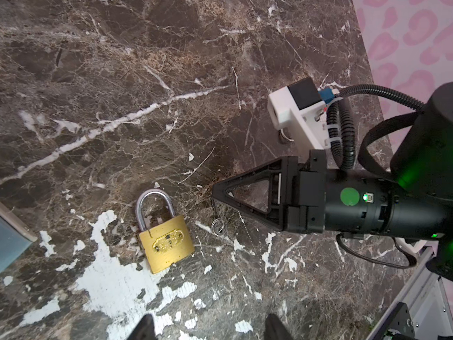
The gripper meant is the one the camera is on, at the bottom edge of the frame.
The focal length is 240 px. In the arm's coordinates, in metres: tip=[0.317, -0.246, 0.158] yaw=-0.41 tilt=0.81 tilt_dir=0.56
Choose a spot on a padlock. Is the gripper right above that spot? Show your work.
Padlock: at (166, 242)
Where the gripper would land: (124, 277)
Gap right in the image ~ 0.033 m
Gap up in the image ~ 0.029 m
Image right, in the arm's axes = (cos(yaw), sin(yaw)) = (cos(-0.41), sin(-0.41)) = (0.917, -0.399)
Image up, in the arm's axes = (-sin(yaw), cos(yaw)) = (0.399, 0.917)
Move = gap right * image right + gap up * image up = 0.033 * (0.917, -0.399) + 0.029 * (0.399, 0.917) = (0.042, 0.013) m
Target = tip + move = (0.317, -0.246) + (0.042, 0.013) = (0.359, -0.233) m
Distance to move = sqrt(0.042**2 + 0.013**2) = 0.044 m
Lined up (within 0.02 m)? 0.044 >= 0.02, so no
